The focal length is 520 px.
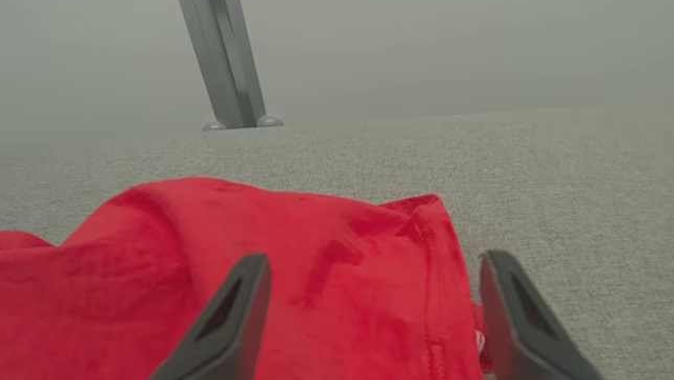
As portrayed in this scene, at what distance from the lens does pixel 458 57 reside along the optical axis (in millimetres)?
652

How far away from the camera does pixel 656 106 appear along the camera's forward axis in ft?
1.269

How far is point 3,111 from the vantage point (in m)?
0.766

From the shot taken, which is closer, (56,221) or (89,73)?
(56,221)

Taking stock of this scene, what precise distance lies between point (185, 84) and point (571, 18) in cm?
49.2

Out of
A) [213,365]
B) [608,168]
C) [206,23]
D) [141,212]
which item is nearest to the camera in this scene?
[213,365]

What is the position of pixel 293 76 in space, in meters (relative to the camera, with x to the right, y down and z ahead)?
(-0.057, -0.149, 0.700)

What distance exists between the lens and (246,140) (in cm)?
40.6

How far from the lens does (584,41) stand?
61.8 centimetres

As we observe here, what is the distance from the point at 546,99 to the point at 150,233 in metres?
0.588

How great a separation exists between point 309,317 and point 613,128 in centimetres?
28.6

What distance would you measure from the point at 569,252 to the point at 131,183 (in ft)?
0.910

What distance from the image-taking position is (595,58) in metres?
0.628

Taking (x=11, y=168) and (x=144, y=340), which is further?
(x=11, y=168)

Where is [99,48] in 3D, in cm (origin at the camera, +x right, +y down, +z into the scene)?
(-30.6, -18.0, 69.7)

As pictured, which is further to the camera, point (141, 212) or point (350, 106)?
point (350, 106)

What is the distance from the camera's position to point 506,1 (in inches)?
23.87

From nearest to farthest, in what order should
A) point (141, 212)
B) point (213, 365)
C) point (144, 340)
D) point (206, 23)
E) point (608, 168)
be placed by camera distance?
point (213, 365)
point (144, 340)
point (141, 212)
point (608, 168)
point (206, 23)

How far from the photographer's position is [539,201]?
0.941 ft

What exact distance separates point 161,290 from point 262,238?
4.2cm

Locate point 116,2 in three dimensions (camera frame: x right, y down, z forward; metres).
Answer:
(-0.269, -0.227, 0.660)

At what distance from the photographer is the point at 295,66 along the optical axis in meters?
0.690

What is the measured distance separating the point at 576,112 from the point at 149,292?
0.339m
